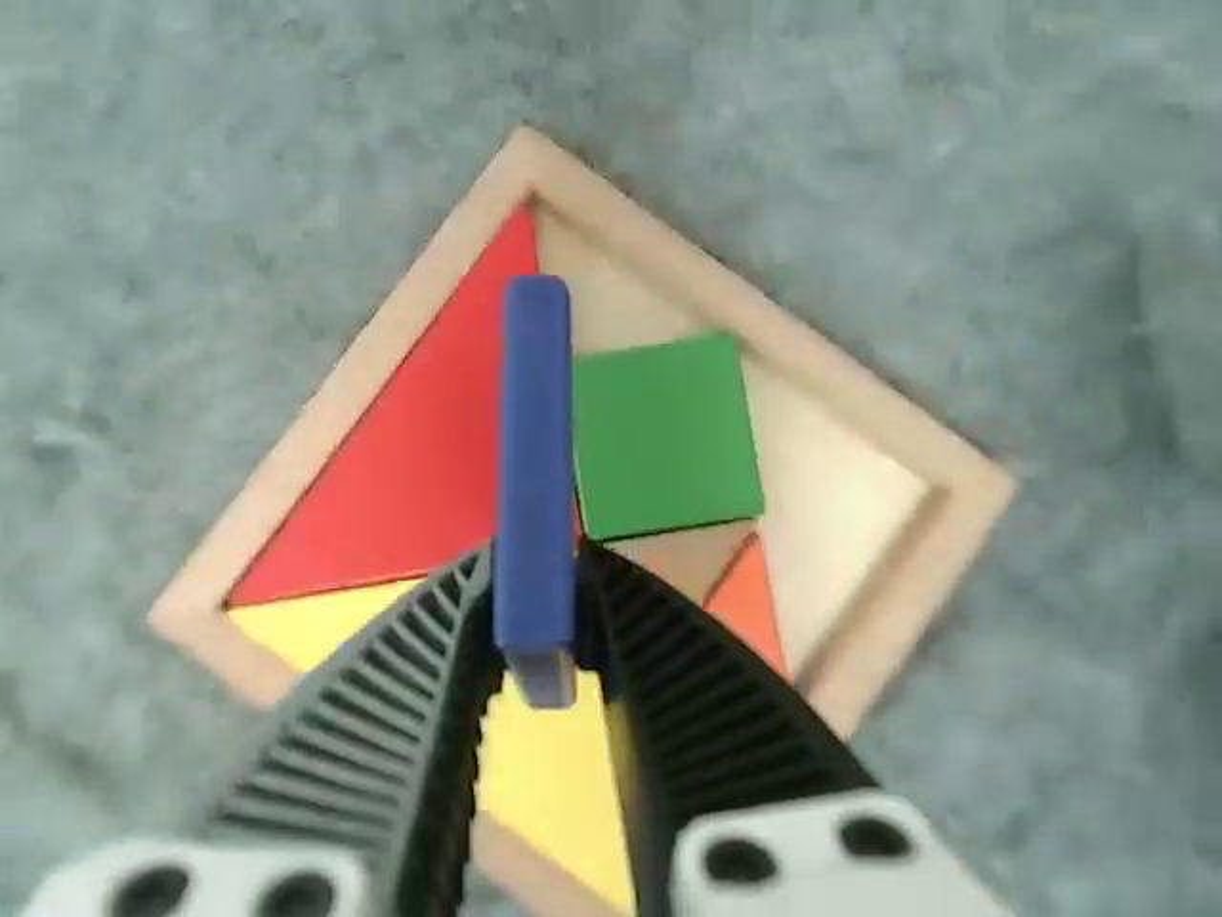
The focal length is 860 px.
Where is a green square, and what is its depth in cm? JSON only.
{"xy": [661, 436], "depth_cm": 16.8}
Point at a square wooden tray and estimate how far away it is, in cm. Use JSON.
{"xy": [955, 499], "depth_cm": 16.8}
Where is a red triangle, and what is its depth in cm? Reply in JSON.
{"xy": [409, 459], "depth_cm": 16.7}
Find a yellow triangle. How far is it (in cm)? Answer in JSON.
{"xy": [543, 765], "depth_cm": 16.3}
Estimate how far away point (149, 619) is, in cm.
16.5
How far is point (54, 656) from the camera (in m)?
0.17
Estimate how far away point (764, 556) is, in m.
0.17
